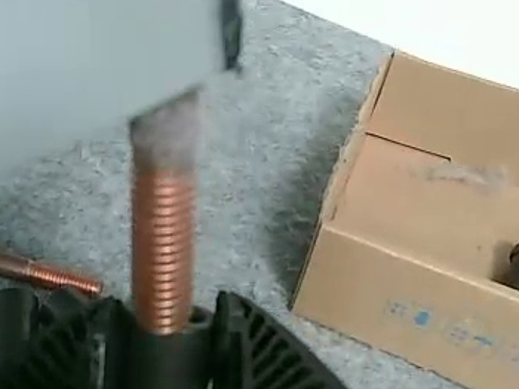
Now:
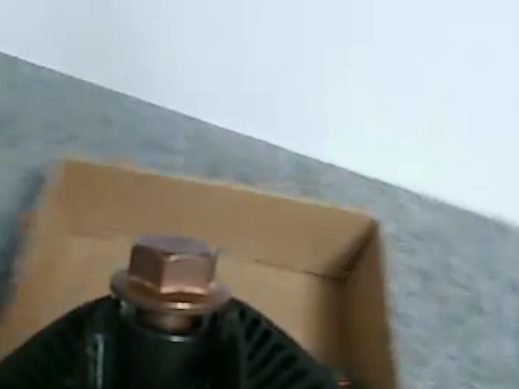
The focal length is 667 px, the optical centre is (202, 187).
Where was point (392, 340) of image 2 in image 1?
out of view
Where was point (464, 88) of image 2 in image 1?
out of view
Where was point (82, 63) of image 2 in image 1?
[379, 20]
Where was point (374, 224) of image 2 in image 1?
out of view
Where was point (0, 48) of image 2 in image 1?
[304, 3]
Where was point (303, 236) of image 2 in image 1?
out of view
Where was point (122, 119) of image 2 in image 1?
hidden
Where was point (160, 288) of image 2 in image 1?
moved
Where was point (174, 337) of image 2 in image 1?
moved
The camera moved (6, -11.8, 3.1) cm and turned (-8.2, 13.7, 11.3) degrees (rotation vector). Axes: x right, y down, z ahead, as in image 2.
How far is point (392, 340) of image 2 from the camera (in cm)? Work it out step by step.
Same point in image 1: out of view, so can't triangulate
Depth ≈ 28.0 cm
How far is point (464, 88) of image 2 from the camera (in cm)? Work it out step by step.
Same point in image 1: out of view, so can't triangulate
Depth ≈ 37.0 cm
